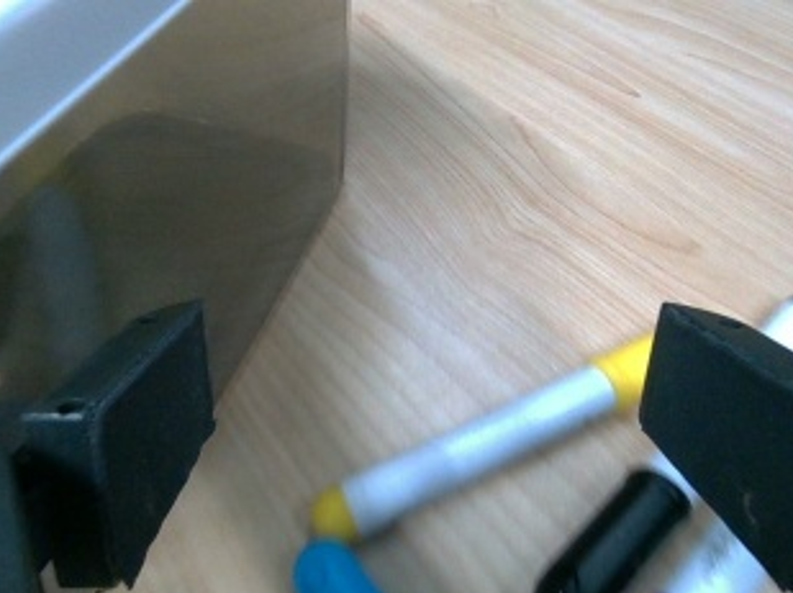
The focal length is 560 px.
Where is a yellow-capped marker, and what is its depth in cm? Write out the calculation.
Pixel: (491, 442)
Edge pixels: (475, 420), (497, 466)
Span in pixels = √((497 - 475)² + (466 - 420)²) = 51 px
True span ≈ 1.4 cm
Distance from the camera = focal length · true span / span in pixels = 560 · 1.4 / 51 = 15.4 cm
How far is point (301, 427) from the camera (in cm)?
16.9
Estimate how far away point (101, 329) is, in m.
0.106
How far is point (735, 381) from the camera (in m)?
0.070
